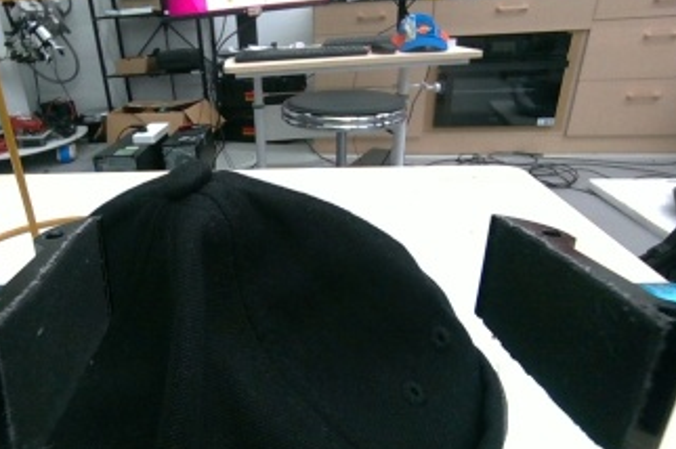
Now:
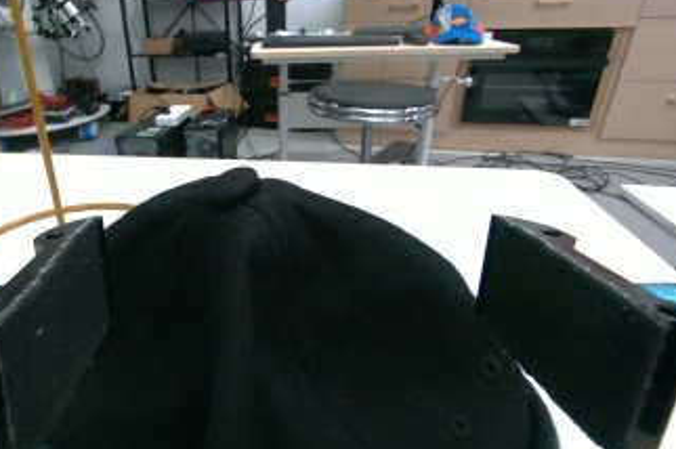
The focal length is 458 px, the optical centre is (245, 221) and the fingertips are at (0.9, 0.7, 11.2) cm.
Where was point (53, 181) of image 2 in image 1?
[27, 200]
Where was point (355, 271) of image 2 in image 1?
[309, 251]
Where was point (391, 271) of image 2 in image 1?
[343, 250]
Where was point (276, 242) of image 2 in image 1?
[226, 225]
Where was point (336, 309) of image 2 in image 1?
[293, 287]
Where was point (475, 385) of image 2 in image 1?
[428, 354]
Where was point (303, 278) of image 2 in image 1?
[259, 259]
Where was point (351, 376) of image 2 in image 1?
[309, 348]
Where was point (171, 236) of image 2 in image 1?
[133, 228]
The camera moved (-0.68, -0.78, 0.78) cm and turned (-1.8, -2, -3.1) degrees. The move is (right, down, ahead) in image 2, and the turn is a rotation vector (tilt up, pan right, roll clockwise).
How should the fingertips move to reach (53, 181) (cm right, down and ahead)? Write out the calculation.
In image 1: (27, 200)
Lens distortion: small
Without the rotation = (27, 200) rotated by (1.8, 2, 3.1) degrees = (48, 175)
Disparity in y = 175 - 181 = -6 px, too small to triangulate
Estimated depth ≈ 31.1 cm
Right of the camera = (x - centre x) * depth / focal length = (53 - 245) * 31.1 / 458 = -13.0 cm
Down from the camera = (y - centre y) * depth / focal length = (181 - 221) * 31.1 / 458 = -2.7 cm
Offset = (right, down, depth) - fingertips = (-13.0, -2.7, 31.1) - (0.9, 0.7, 11.2) = (-13.9, -3.4, 19.9) cm
Is that point where the fingertips would close? no
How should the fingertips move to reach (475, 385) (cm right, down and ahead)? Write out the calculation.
In image 1: (428, 354)
Lens distortion: small
Without the rotation = (428, 354) rotated by (1.8, 2, 3.1) degrees = (438, 350)
Disparity in x = 438 - 475 = -37 px
Pixels from centre = 438 - 245 = 193 px
Depth = (focal length * move right - pixels from centre * move ahead) / disparity = (458 * (-0.68) - 193 * 0.78) / (-37) = (-311.44 - 150.54) / (-37) = -461.98 / (-37) = 12.5 cm
Right of the camera = (x - centre x) * depth / focal length = (475 - 245) * 12.5 / 458 = 6.3 cm
Down from the camera = (y - centre y) * depth / focal length = (385 - 221) * 12.5 / 458 = 4.5 cm
Offset = (right, down, depth) - fingertips = (6.3, 4.5, 12.5) - (0.9, 0.7, 11.2) = (5.4, 3.8, 1.3) cm
Is that point where the fingertips would close? no
